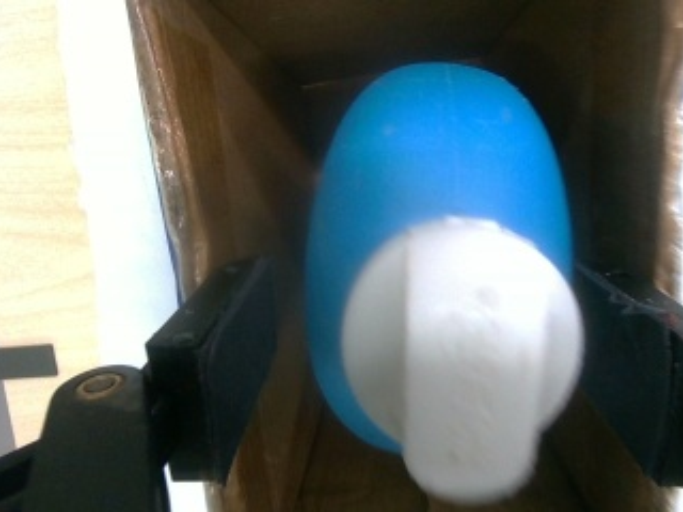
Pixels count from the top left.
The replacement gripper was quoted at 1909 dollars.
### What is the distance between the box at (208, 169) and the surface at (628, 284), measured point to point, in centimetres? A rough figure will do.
9 centimetres.

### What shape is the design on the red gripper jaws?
The jaws are black, with no clear design.

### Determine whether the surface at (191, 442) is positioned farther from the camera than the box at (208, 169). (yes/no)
No.

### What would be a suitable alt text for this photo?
A rounded plastic bottle with a contrasting cap sits in an open cardboard box between black gripper jaws.

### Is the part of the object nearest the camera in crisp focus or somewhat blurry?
Somewhat blurry

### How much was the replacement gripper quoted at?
The replacement gripper was quoted at 1909 dollars.

